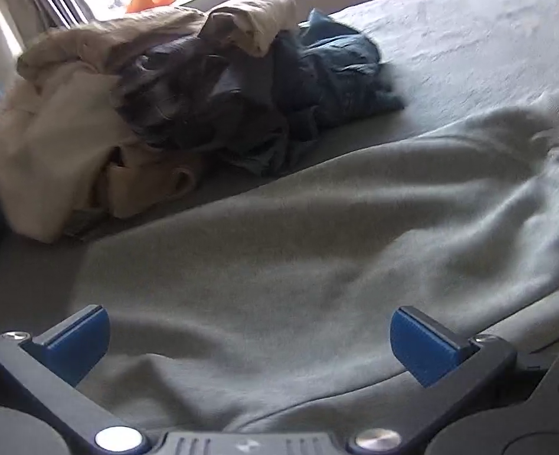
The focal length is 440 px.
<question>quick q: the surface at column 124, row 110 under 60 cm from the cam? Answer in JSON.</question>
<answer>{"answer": true}</answer>
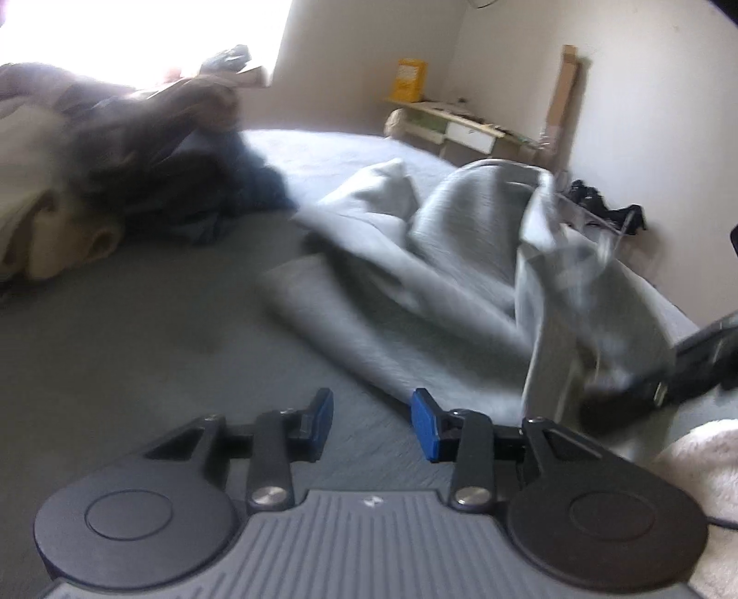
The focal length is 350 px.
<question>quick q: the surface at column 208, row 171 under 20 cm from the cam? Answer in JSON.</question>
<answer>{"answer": false}</answer>
